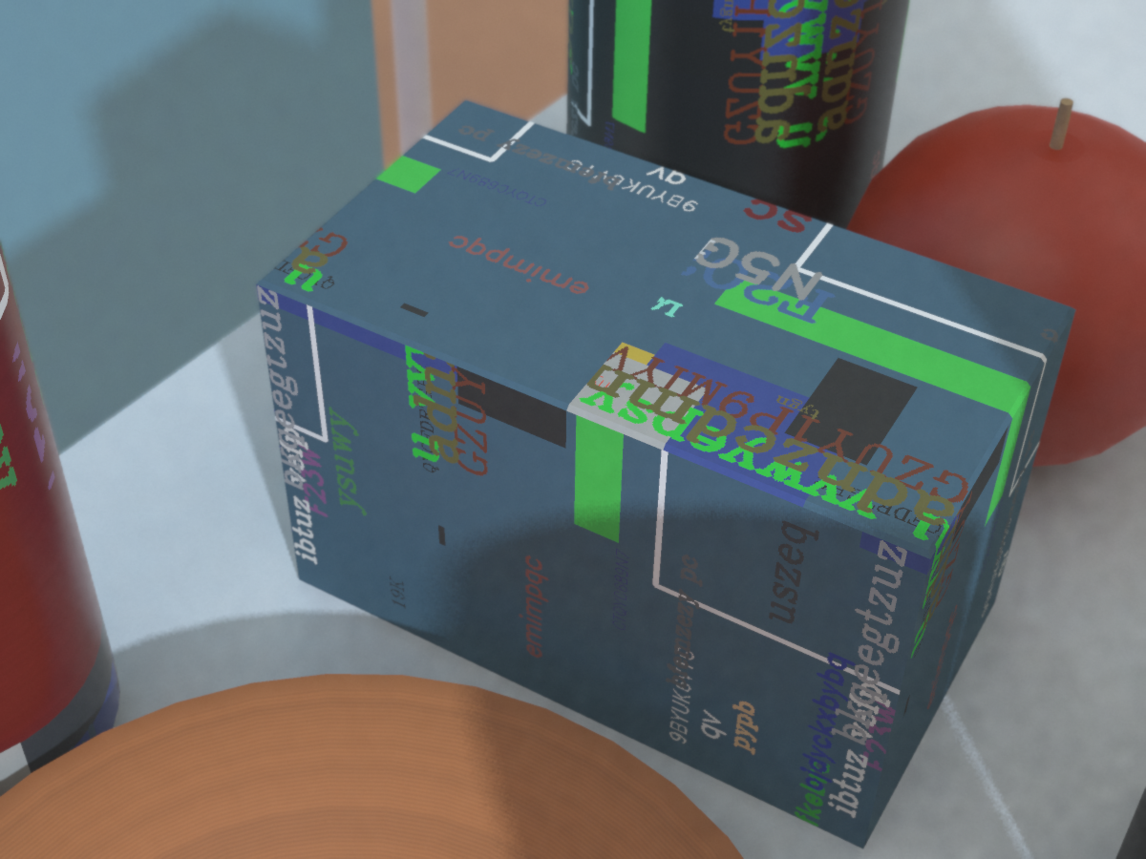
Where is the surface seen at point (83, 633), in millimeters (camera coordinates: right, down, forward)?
(-83, 35, 297)

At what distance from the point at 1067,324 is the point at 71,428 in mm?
596

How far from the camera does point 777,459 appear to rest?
0.872ft

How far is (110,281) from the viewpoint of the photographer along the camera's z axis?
77.7cm

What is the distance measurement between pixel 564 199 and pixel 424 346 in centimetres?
4.6

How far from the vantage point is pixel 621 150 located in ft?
1.239

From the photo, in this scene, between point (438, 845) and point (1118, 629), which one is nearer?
point (438, 845)

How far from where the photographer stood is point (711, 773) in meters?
0.315

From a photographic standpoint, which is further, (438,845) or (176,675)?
(176,675)

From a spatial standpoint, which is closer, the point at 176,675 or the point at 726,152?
the point at 176,675

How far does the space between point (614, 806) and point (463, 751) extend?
2.8cm

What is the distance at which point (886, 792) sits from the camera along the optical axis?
0.305 metres

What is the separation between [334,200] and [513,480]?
2.020 ft

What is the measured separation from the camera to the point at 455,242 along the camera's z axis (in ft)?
0.995

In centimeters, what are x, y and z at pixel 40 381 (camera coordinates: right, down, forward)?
(-23.4, -2.1, 76.9)

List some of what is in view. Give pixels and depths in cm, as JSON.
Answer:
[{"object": "box", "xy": [659, 450], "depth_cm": 26.9}]

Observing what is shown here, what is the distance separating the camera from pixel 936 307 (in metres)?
0.292

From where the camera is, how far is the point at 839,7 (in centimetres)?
34.7
